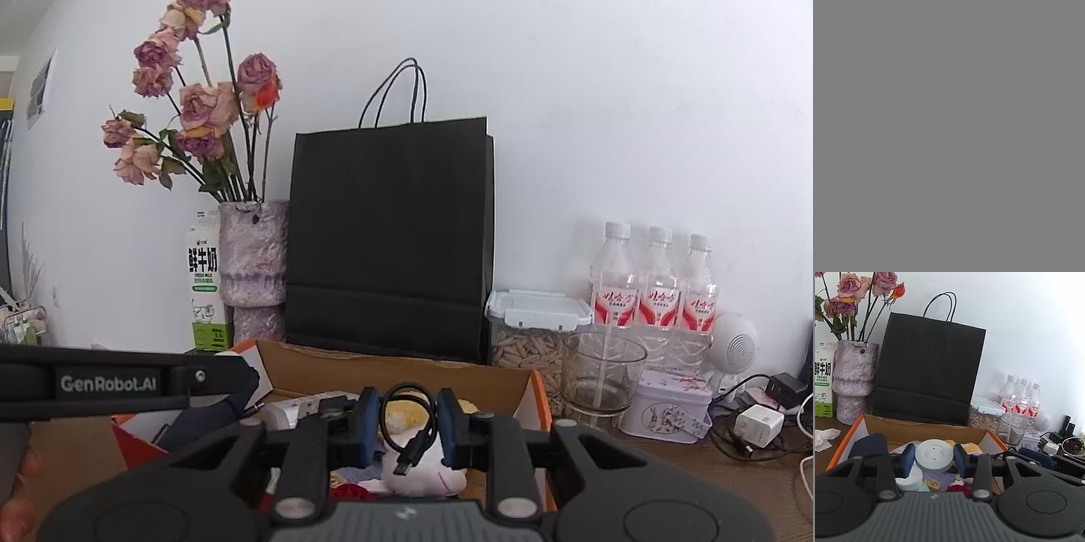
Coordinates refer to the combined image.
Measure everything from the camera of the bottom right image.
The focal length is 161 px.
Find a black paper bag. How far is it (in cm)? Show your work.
Pixel: (930, 371)
Endpoints: (879, 361), (975, 381)
Span in the image = sqrt((975 - 879)^2 + (381 - 361)^2) = 98 px
Actual span ≈ 25.1 cm
Distance = focal length * actual span / span in the image = 161 * 25.1 / 98 = 41.2 cm
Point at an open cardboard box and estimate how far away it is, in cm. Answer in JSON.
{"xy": [927, 430], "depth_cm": 38.9}
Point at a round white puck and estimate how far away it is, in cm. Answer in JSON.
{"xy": [934, 456], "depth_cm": 14.4}
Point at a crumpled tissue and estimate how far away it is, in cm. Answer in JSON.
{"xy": [822, 439], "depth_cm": 30.1}
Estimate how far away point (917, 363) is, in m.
0.390
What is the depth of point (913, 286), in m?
0.405
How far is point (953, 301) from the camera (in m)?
0.432
